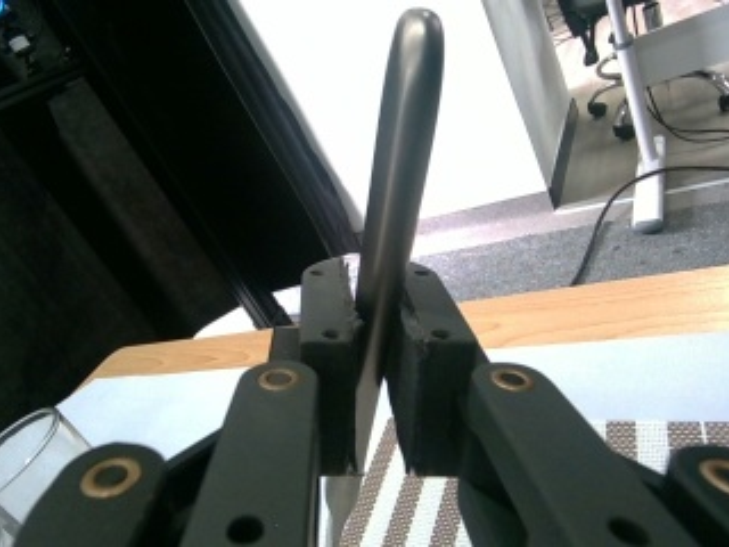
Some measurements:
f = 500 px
Seen from the camera, the point at <285, 174> lies at a depth of 5 feet.
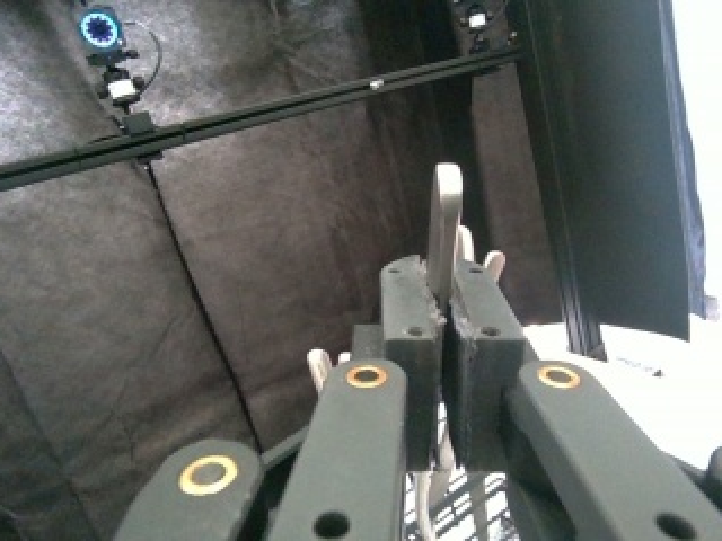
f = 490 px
Seen from the camera, the point at <608, 316> lies at a depth of 5 feet.
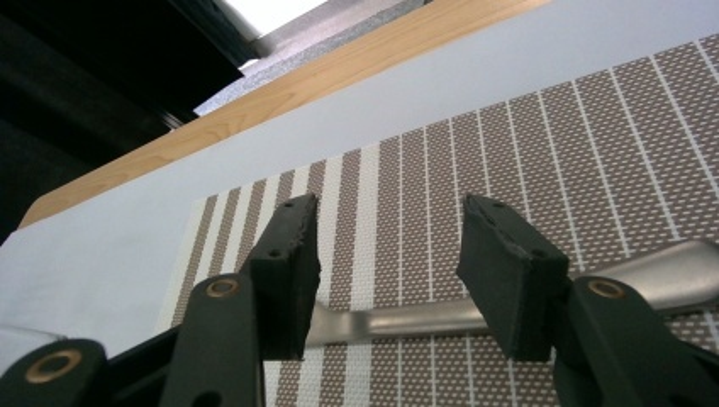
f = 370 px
Seen from the camera, the point at <105, 85> lies at a depth of 4 feet.
